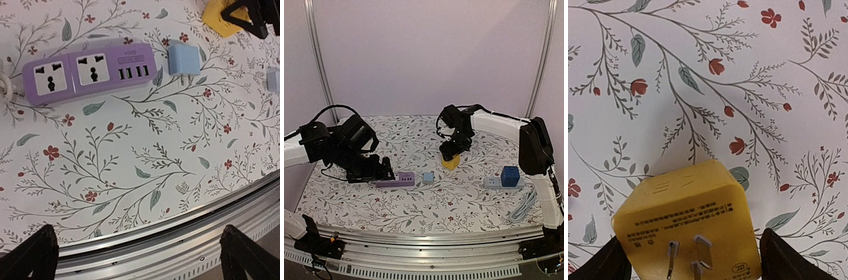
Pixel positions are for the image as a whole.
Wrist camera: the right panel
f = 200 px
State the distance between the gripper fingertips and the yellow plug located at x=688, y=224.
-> 2.4 centimetres
